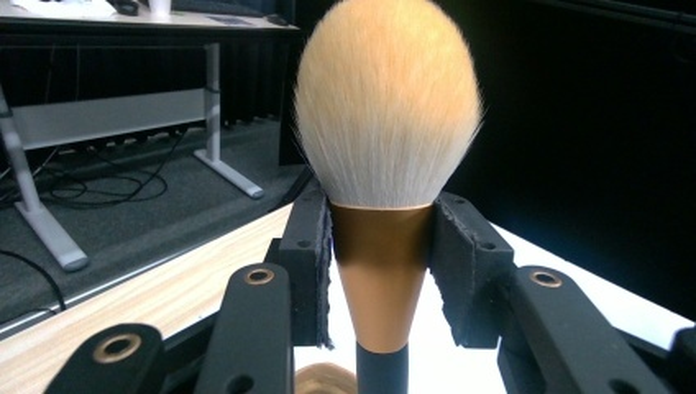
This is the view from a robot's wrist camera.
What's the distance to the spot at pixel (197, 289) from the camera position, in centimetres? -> 36.7 centimetres.
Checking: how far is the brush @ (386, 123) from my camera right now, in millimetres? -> 77 millimetres.
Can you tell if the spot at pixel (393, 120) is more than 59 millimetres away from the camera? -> Yes.
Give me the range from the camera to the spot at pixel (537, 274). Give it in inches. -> 2.7 inches.
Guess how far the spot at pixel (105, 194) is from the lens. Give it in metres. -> 1.510 metres.
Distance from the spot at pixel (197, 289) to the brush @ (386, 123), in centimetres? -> 35.1 centimetres.
